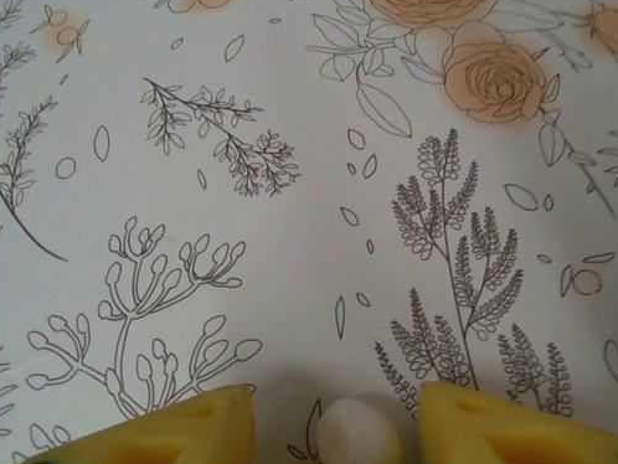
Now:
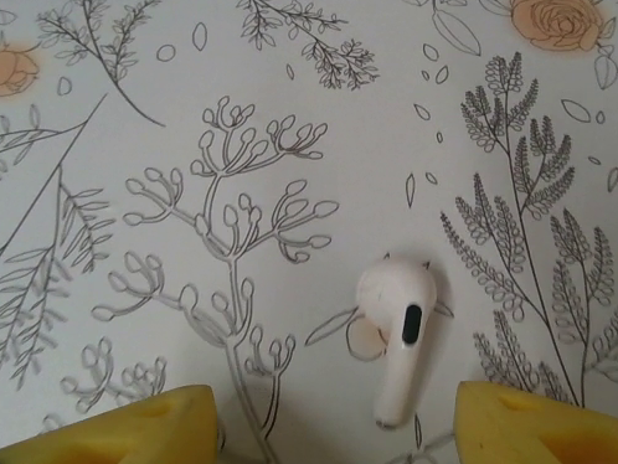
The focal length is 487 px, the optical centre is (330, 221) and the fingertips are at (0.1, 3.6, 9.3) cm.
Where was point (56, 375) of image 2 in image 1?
out of view
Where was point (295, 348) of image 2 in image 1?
out of view
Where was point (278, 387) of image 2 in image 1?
out of view
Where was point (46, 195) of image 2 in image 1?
out of view
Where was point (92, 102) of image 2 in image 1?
out of view
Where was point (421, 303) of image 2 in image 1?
out of view
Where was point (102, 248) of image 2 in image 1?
[4, 422]
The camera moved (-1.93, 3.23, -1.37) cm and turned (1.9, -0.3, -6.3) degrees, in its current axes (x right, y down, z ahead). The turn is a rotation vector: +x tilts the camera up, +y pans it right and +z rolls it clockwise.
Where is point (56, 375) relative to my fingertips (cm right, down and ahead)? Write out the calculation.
Match in image 1: out of view, so can't triangulate
Depth by eye ≈ 10.3 cm
Right of the camera = (x - centre x) · depth / focal length = (56 - 330) · 10.3 / 487 = -5.8 cm
Down from the camera = (y - centre y) · depth / focal length = (375 - 221) · 10.3 / 487 = 3.3 cm
Offset = (right, down, depth) - fingertips = (-5.8, 3.3, 10.3) - (0.1, 3.6, 9.3) = (-5.9, -0.3, 1.0) cm
Would closing now pinch that exact spot? no
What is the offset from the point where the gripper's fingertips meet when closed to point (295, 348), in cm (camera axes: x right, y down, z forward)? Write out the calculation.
Match in image 1: out of view, so can't triangulate
Depth by eye ≈ 10.4 cm
Right of the camera = (x - centre x) · depth / focal length = (295 - 330) · 10.4 / 487 = -0.7 cm
Down from the camera = (y - centre y) · depth / focal length = (348 - 221) · 10.4 / 487 = 2.7 cm
Offset = (right, down, depth) - fingertips = (-0.7, 2.7, 10.4) - (0.1, 3.6, 9.3) = (-0.8, -0.9, 1.1) cm
Would closing now pinch that exact spot? maybe
